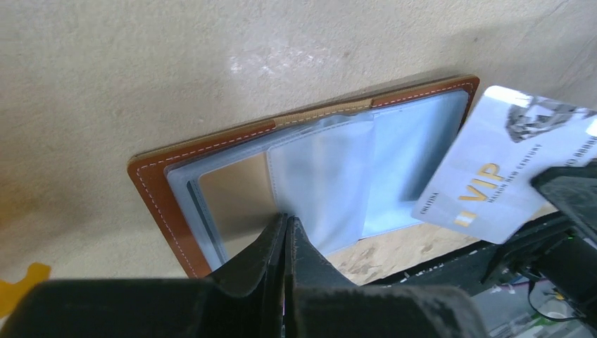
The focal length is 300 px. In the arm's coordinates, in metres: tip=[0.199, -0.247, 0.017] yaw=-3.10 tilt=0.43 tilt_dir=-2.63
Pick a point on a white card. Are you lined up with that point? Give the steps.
White card: at (527, 133)
Spot straight below the gripper: (279, 205)
Gap right in the picture ~ 0.098 m
Gap up in the picture ~ 0.047 m
Picture right, in the arm's axes = (cos(yaw), sin(yaw)) = (cos(-3.10), sin(-3.10)) = (-0.999, -0.042)
Picture up, in the arm's axes = (-sin(yaw), cos(yaw)) = (0.042, -0.999)
Move = gap right * picture right + gap up * picture up = 0.098 * (-0.999, -0.042) + 0.047 * (0.042, -0.999) = (-0.096, -0.051) m
Target = tip + move = (0.199, -0.247) + (-0.096, -0.051) = (0.103, -0.298) m
Distance to move = sqrt((-0.096)**2 + (-0.051)**2) = 0.109 m
Lined up (within 0.02 m)? 0.109 >= 0.02, so no
